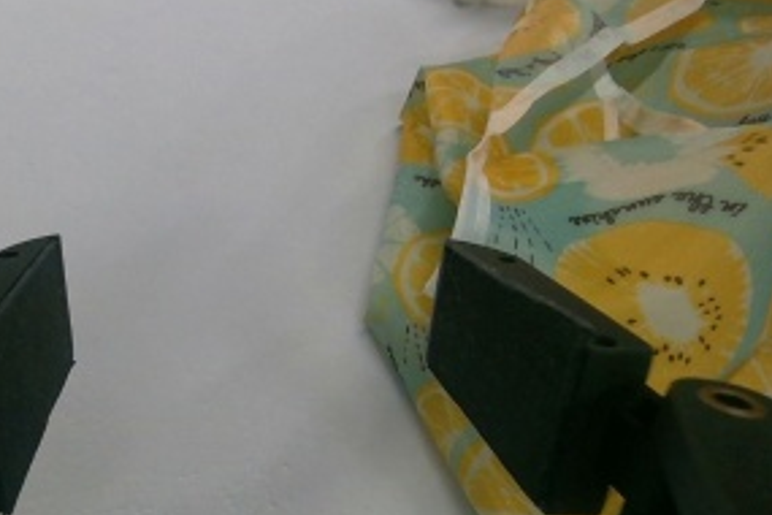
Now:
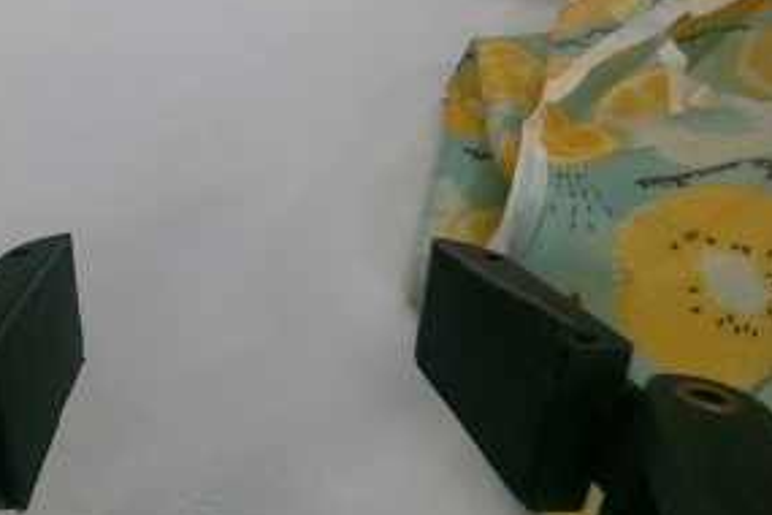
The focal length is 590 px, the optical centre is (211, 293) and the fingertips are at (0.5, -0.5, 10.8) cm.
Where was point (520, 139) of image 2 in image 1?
[464, 168]
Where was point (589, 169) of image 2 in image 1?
[527, 204]
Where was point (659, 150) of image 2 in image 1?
[589, 185]
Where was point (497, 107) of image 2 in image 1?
[442, 134]
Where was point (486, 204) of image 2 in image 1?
[434, 231]
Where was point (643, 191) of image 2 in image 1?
[576, 227]
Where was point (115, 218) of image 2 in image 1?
[81, 250]
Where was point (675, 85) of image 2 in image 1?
[610, 115]
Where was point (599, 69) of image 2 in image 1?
[541, 101]
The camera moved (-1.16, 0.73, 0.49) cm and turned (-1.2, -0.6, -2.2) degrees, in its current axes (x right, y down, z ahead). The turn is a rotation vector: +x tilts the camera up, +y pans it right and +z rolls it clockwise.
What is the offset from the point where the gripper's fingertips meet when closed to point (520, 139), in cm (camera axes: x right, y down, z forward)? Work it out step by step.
Match in image 1: (464, 168)
Lens distortion: small
Corrected for the turn = (464, 168) rotated by (1.2, 0.6, 2.2) degrees = (477, 164)
Parallax in x = 477 - 520 = -43 px
Pixels from centre = 477 - 211 = 266 px
Depth = (focal length * move right - pixels from centre * move ahead) / parallax = (590 * (-1.16) - 266 * 0.49) / (-43) = (-684.4 - 130.34) / (-43) = -814.74 / (-43) = 18.9 cm
Right of the camera = (x - centre x) * depth / focal length = (520 - 211) * 18.9 / 590 = 9.9 cm
Down from the camera = (y - centre y) * depth / focal length = (139 - 293) * 18.9 / 590 = -4.9 cm
Offset = (right, down, depth) - fingertips = (9.9, -4.9, 18.9) - (0.5, -0.5, 10.8) = (9.4, -4.4, 8.1) cm
Between the fingers? no
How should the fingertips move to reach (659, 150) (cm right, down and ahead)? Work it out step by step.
Match in image 1: (589, 185)
Lens distortion: small
Corrected for the turn = (589, 185) rotated by (1.2, 0.6, 2.2) degrees = (603, 186)
Parallax in x = 603 - 659 = -56 px
Pixels from centre = 603 - 211 = 392 px
Depth = (focal length * move right - pixels from centre * move ahead) / parallax = (590 * (-1.16) - 392 * 0.49) / (-56) = (-684.4 - 192.08) / (-56) = -876.48 / (-56) = 15.7 cm
Right of the camera ~ 12.1 cm
Down from the camera ~ -3.8 cm
Offset = (right, down, depth) - fingertips = (12.1, -3.8, 15.7) - (0.5, -0.5, 10.8) = (11.6, -3.3, 4.9) cm
Between the fingers? no
